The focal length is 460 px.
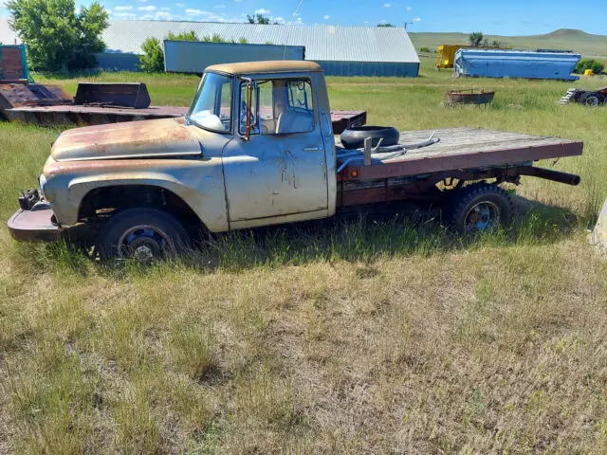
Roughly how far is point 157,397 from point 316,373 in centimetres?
106

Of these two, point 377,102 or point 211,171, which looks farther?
point 377,102

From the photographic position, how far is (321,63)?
4497 centimetres

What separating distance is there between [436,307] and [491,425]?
4.45 feet

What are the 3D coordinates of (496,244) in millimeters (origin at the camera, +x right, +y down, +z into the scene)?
(2155, 185, 5098)

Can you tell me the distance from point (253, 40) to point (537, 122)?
41800 millimetres

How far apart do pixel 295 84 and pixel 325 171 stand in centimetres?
93

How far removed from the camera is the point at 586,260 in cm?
486

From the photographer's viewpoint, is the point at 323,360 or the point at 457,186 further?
the point at 457,186

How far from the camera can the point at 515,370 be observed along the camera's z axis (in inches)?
126

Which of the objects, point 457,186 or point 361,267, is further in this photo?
point 457,186

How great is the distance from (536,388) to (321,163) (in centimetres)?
271

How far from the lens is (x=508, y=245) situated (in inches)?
202

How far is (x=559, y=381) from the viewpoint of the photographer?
10.2 feet

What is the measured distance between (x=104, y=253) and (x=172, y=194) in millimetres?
880

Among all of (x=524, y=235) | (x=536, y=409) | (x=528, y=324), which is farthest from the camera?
(x=524, y=235)

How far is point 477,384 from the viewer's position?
3.07 meters

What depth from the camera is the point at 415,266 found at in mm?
4672

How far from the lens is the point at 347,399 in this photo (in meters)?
2.96

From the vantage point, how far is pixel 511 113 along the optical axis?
16328mm

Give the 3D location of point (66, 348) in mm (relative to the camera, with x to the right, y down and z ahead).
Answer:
(-1790, 915, 3453)

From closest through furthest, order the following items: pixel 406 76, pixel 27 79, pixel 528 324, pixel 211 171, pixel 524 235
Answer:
pixel 528 324 → pixel 211 171 → pixel 524 235 → pixel 27 79 → pixel 406 76

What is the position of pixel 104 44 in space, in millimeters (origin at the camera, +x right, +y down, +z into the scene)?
(-21054, -19446, 48375)
